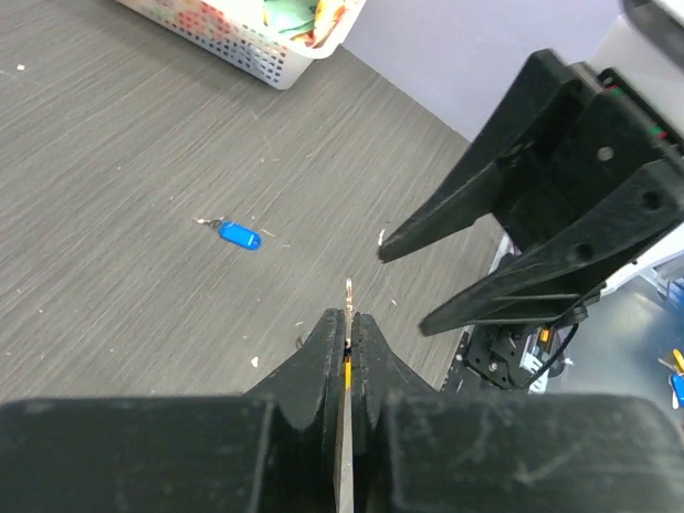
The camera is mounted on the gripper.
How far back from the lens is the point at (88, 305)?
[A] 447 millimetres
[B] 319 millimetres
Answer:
[A] 447 millimetres
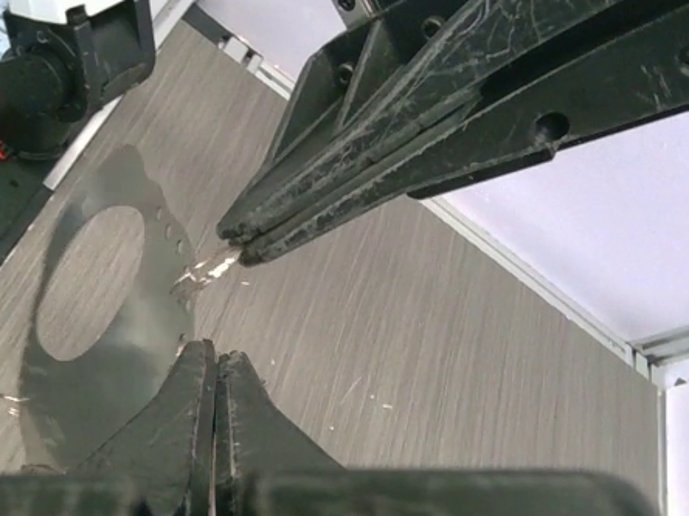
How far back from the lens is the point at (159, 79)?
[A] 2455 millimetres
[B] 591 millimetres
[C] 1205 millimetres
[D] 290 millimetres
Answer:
[B] 591 millimetres
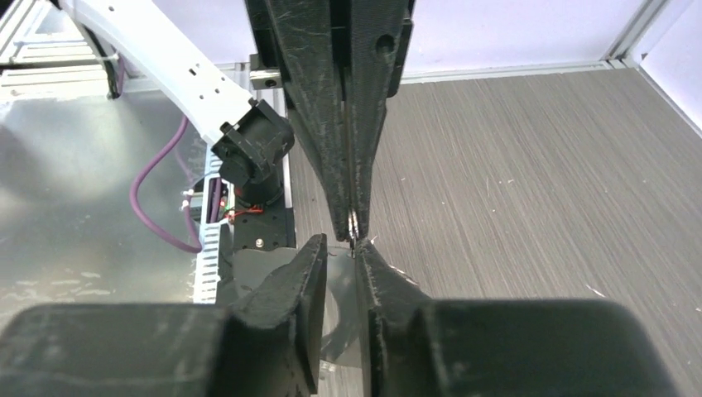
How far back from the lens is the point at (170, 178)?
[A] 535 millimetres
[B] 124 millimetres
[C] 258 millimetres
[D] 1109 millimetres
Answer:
[A] 535 millimetres
